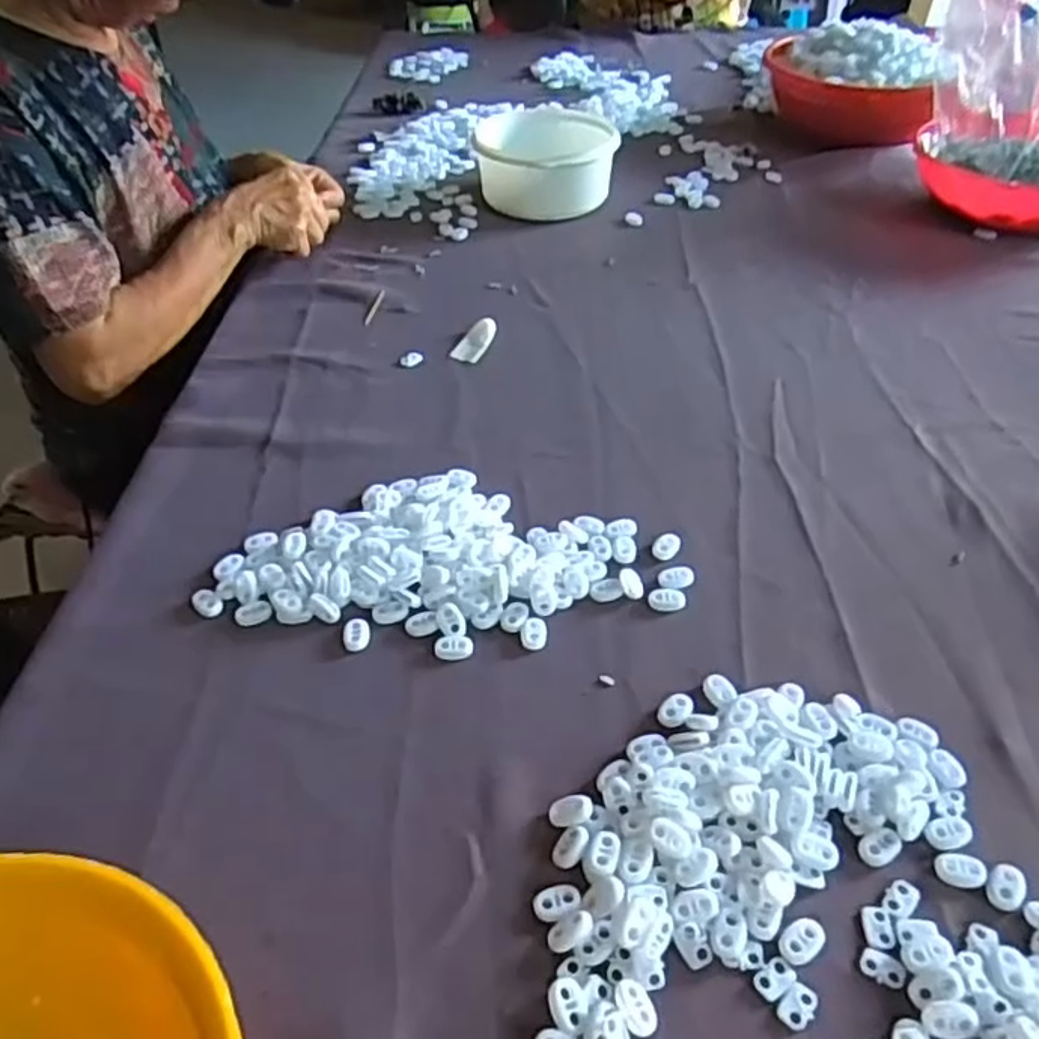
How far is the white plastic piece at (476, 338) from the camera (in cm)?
79.0
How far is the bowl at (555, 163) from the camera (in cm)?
100.8
